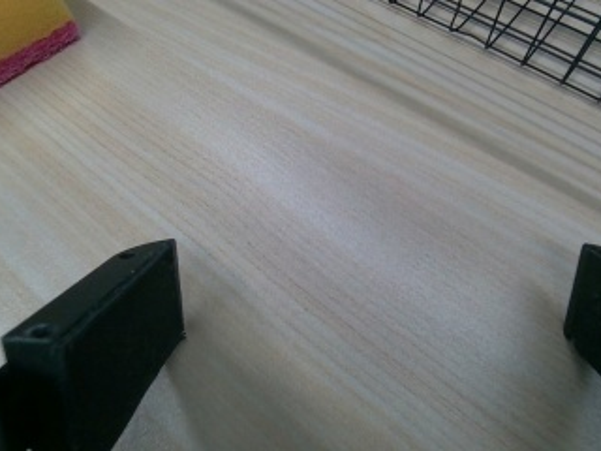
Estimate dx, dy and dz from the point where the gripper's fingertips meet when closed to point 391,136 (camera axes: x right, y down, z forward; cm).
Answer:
(1.1, -3.4, 1.2)

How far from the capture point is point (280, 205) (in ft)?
0.38

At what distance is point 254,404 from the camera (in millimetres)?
92

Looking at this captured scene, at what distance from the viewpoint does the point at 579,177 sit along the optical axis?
112mm

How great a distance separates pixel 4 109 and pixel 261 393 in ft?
0.41

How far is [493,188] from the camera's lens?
0.370ft

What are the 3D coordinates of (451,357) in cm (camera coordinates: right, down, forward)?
(3.5, 3.1, 9.3)

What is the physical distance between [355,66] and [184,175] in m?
0.07

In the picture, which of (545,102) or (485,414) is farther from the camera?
(545,102)

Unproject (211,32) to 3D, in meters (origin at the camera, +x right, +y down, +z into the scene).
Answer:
(-0.032, -0.070, 0.151)

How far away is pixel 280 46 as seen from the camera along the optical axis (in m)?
0.14

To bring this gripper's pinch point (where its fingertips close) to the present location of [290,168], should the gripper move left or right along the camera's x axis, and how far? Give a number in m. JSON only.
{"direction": "left", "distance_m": 0.020}

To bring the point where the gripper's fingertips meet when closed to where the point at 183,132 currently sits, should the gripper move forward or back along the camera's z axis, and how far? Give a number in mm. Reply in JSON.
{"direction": "forward", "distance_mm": 19}

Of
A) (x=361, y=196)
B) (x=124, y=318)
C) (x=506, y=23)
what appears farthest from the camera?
(x=506, y=23)

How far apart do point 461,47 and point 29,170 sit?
0.14 meters

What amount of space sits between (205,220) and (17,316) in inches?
2.00

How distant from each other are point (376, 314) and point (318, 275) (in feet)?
0.06

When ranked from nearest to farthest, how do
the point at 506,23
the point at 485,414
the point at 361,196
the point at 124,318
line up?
1. the point at 124,318
2. the point at 485,414
3. the point at 361,196
4. the point at 506,23

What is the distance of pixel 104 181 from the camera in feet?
0.41

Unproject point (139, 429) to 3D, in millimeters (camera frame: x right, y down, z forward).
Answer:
(-35, 45, 92)

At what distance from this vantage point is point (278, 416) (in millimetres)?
91

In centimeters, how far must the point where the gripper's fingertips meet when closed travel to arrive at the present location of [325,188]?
2.0

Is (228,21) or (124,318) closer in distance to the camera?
(124,318)

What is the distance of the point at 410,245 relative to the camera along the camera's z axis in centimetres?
10.7

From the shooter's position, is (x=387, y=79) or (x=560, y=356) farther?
(x=387, y=79)

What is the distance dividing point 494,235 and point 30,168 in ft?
0.45

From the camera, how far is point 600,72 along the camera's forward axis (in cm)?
13.0
